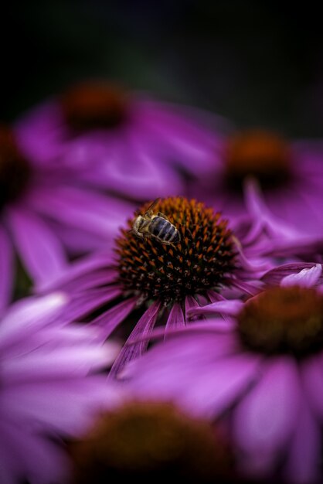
Question: Say whether the out-of-focus petal located at (x=36, y=245) is located less than 300 mm from the camera that shot this.
Answer: no

Question: Estimate how far from the lens the pink petal located at (x=82, y=209) is. Measure in millimeters. Number only.
Answer: 370

Question: What's the front-to-back distance from the point at (x=275, y=234) to the blurred orange flower center located at (x=94, y=106), relative to the camera, in millimeters? Number only.
Answer: 155

Question: How far does the point at (x=307, y=193) lie from the point of view of this shot, in millimeters? Number only.
Answer: 422

Question: need distance the pink petal located at (x=82, y=209) to the blurred orange flower center located at (x=94, y=106)
Measure in millimeters. Number only.
Answer: 108

